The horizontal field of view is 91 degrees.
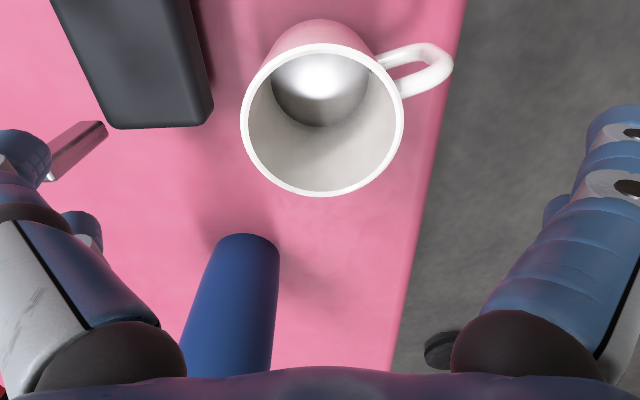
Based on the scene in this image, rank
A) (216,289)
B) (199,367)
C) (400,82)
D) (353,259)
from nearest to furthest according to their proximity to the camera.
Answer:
(400,82)
(199,367)
(216,289)
(353,259)

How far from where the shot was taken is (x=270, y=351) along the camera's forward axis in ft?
0.883

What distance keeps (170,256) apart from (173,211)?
70 millimetres

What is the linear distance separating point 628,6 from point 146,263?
52.31 inches

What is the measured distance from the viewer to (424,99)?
0.832ft

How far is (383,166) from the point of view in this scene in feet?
0.587

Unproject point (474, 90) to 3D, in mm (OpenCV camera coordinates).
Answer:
(497, -352, 1011)

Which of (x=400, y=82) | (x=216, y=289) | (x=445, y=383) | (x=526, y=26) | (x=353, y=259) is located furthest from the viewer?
(x=526, y=26)

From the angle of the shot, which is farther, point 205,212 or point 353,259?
point 353,259

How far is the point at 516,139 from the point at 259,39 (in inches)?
45.94

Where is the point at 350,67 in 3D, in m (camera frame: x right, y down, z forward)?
(0.023, -0.098, 0.232)

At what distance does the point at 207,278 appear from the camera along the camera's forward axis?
297 millimetres

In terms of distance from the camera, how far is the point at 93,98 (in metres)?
0.249

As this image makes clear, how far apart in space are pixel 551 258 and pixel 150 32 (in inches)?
8.24

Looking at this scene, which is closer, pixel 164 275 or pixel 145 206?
pixel 145 206

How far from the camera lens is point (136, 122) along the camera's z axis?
20.8 cm

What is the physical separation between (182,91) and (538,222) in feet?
5.140

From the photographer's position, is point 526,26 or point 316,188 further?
point 526,26

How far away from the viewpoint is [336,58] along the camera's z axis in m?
0.228

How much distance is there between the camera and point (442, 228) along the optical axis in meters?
1.374

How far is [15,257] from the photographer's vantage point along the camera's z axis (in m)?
0.056

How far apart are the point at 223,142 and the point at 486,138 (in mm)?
1091

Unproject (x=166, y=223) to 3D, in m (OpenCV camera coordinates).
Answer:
(-0.161, 0.025, 0.329)
